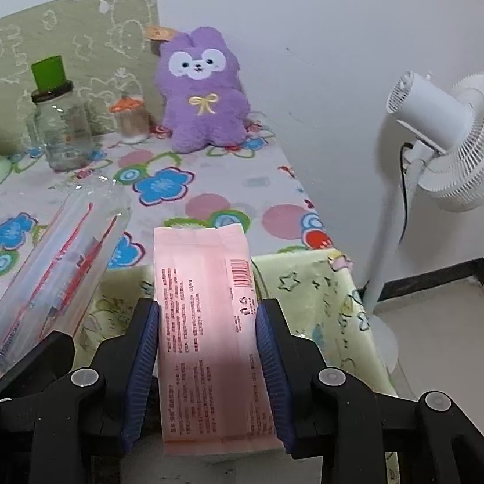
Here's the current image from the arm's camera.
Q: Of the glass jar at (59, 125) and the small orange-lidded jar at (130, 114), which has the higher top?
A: the glass jar
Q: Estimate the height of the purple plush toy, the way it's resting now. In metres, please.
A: 0.16 meters
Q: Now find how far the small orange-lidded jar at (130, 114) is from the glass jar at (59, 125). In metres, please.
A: 0.12 meters
